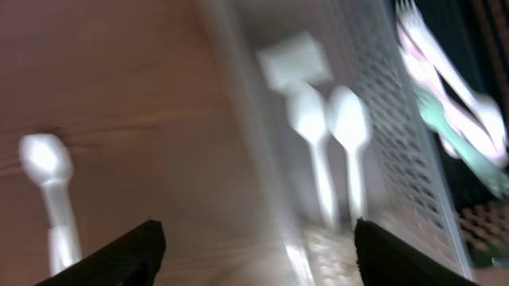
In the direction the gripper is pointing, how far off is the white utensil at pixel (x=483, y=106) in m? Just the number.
0.174

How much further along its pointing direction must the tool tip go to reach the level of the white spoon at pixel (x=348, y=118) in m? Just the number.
0.196

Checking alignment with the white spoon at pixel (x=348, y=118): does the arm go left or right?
right

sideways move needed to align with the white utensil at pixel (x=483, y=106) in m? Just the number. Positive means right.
0.226

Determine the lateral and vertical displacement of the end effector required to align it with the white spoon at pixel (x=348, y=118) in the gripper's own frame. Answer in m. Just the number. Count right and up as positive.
0.102, -0.028

